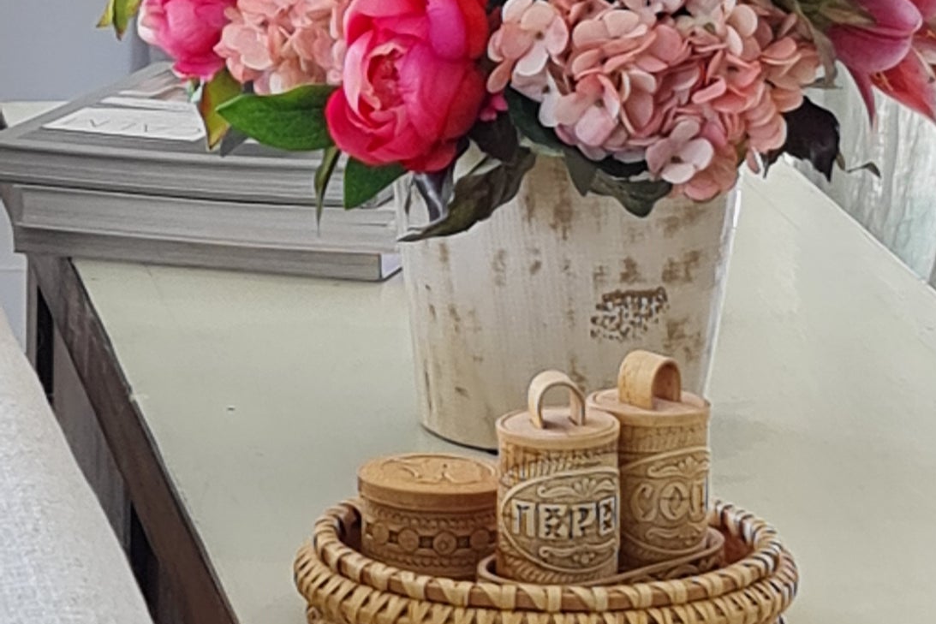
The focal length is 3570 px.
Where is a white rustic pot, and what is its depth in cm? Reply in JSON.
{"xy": [557, 294], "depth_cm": 212.0}
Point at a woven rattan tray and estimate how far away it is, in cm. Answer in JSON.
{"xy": [547, 618], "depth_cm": 183.3}
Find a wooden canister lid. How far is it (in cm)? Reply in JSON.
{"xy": [430, 482], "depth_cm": 190.9}
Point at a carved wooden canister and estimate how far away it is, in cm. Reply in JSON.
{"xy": [658, 460], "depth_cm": 189.8}
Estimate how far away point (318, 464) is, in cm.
214.2
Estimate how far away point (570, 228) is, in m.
2.105
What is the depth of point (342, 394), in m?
2.264
